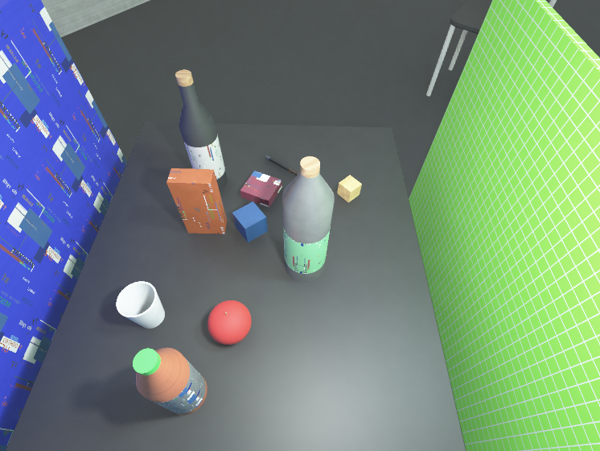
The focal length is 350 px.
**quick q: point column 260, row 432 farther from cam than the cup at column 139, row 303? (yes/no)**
No

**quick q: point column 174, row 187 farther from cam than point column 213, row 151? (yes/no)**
No

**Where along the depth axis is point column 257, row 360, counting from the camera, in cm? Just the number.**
65.5

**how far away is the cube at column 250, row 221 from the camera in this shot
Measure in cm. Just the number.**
77.0

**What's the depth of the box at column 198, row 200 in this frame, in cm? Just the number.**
71.5

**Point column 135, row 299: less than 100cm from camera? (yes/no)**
Yes

